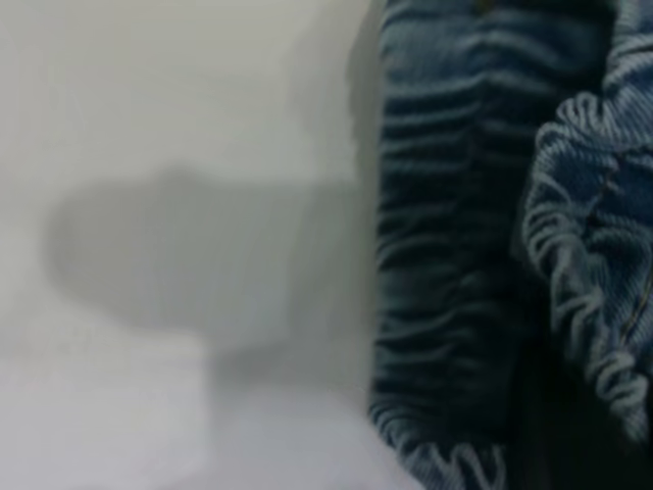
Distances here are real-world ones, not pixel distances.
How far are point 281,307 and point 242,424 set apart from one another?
25 millimetres

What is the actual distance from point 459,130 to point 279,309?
0.052m

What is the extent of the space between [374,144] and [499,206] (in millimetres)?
30

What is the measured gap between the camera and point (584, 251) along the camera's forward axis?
0.393ft

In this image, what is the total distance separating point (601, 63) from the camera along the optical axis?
4.88 inches

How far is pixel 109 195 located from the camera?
0.123m

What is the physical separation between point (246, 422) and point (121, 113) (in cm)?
6.6

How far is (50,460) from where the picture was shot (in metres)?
0.119

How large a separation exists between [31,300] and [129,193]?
0.027m

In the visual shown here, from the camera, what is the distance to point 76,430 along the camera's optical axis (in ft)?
0.394

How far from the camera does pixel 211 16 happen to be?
0.416 feet

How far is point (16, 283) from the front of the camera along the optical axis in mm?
119

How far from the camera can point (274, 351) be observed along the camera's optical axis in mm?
130

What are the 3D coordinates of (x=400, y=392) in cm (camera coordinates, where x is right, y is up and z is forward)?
(1.4, -2.8, 12.6)

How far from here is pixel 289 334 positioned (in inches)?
5.14

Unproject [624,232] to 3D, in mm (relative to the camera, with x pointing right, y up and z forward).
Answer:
(57, 4, 123)

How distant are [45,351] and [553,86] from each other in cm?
11.1

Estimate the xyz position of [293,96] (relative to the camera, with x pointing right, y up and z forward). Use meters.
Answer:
(-0.008, 0.033, 0.131)
